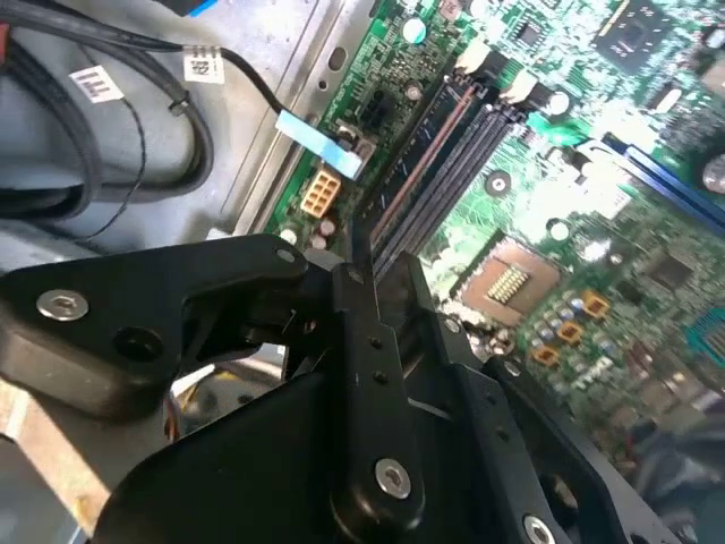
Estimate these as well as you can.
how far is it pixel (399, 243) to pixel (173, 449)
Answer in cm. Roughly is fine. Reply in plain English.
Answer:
The 3D distance between pixel (399, 243) and pixel (173, 449) comes to 15cm.
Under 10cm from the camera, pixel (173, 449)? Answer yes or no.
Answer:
yes
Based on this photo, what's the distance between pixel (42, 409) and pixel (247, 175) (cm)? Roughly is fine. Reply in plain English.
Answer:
The estimated distance from pixel (247, 175) to pixel (42, 409) is 16cm.
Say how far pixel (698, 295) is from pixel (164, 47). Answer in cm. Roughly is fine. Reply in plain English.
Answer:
distance from pixel (698, 295) to pixel (164, 47) is roughly 27cm
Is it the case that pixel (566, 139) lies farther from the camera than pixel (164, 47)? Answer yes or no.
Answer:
yes
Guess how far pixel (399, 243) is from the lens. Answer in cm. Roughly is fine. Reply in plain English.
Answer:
Seen from the camera, pixel (399, 243) lies at a depth of 20cm.
